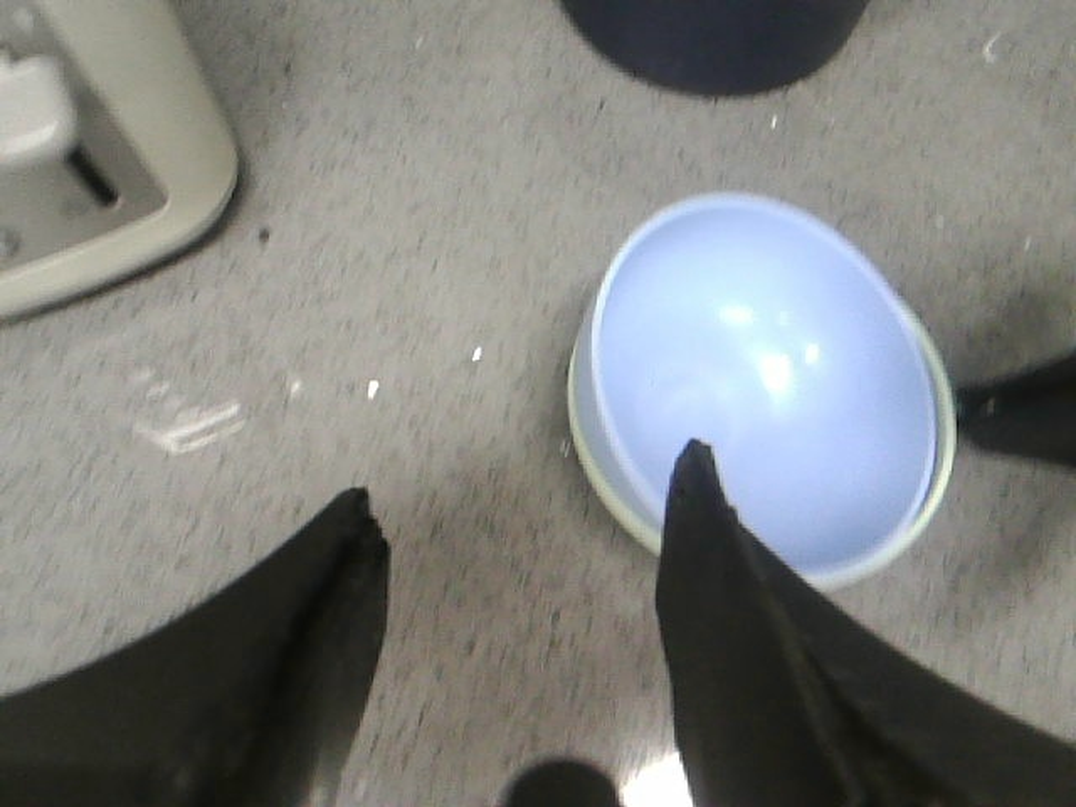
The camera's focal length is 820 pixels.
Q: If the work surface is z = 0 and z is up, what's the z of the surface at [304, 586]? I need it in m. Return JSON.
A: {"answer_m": 0.231}
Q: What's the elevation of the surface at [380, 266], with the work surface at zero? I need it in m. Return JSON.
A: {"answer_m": 0.000}
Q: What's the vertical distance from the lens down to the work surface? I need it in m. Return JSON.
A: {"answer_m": 0.320}
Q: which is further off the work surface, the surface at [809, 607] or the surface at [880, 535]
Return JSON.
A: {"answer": "surface at [809, 607]"}
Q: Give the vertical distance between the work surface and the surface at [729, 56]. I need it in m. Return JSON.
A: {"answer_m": 0.031}
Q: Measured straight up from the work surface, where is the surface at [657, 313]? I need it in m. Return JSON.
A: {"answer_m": 0.032}
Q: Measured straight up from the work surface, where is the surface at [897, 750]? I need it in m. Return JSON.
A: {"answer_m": 0.251}
